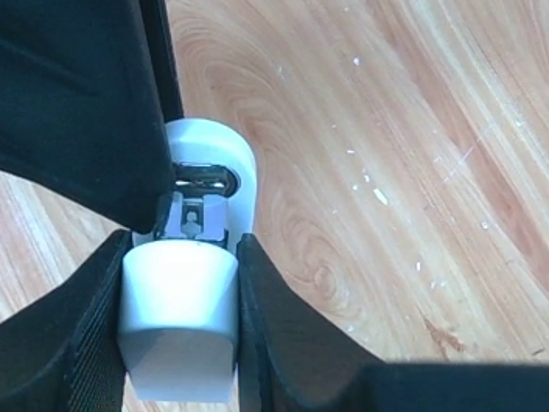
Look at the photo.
Camera-to-surface at [238, 246] range?
a) 2.7 inches
b) 19.7 inches
c) 5.3 inches
d) 10.2 inches
c)

depth from camera for the surface at [173, 335]
a) 4.4 inches
b) 2.1 inches
a)

Find the distance between the surface at [386, 193] and the camera.
a) 13.3 inches
b) 21.0 inches
c) 33.2 inches
d) 8.4 inches
a)

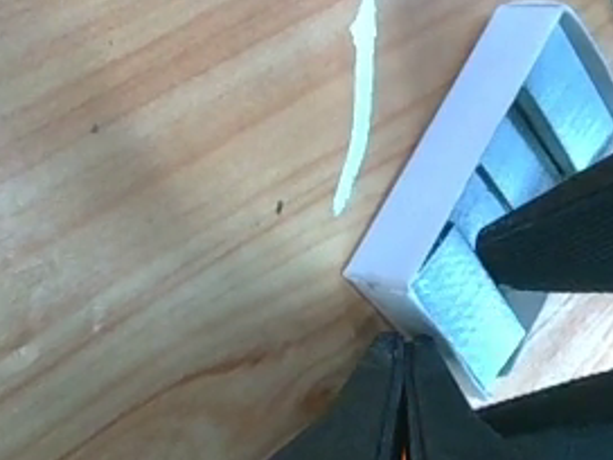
Camera-to-surface at [21, 355] range?
a) 4.4 inches
b) 2.8 inches
c) 6.9 inches
d) 1.8 inches
a)

depth from camera for the surface at [253, 113]
a) 5.2 inches
b) 2.7 inches
a)

Find the distance between the surface at [91, 346] and the camera.
a) 4.7 inches
b) 20.0 inches
c) 9.6 inches
a)

